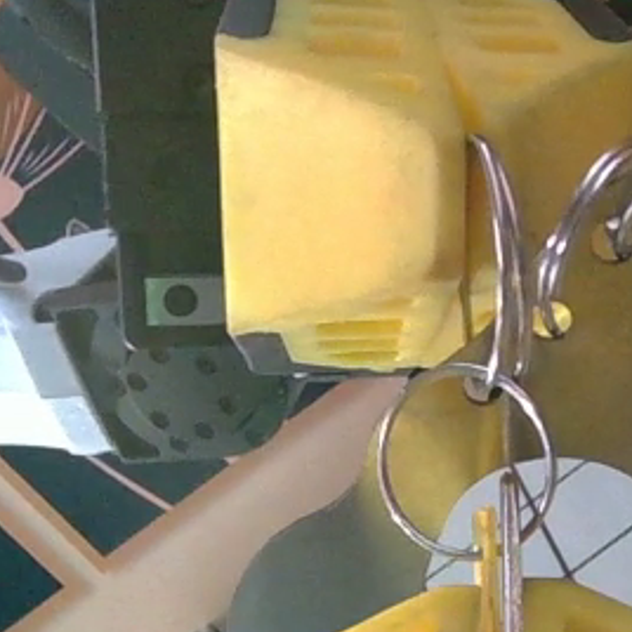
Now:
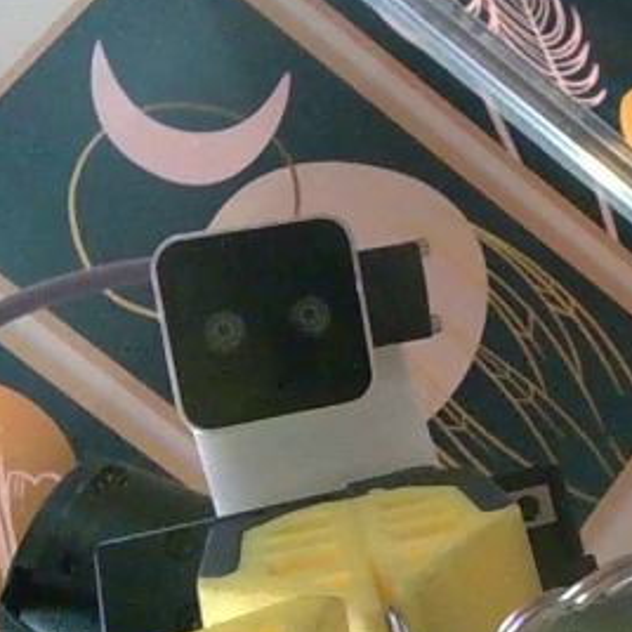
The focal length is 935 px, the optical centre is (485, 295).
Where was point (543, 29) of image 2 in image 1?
out of view
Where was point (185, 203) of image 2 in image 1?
out of view
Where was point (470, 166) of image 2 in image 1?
out of view
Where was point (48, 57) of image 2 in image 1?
out of view
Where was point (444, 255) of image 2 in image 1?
out of view
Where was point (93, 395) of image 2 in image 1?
out of view
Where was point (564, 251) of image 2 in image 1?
out of view
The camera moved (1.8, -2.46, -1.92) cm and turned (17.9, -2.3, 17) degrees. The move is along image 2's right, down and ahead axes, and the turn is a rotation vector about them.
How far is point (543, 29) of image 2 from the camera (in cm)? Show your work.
In image 1: out of view, so can't triangulate
Estimated depth: about 75.2 cm
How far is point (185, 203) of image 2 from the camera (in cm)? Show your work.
In image 1: out of view, so can't triangulate
Estimated depth: about 78.2 cm
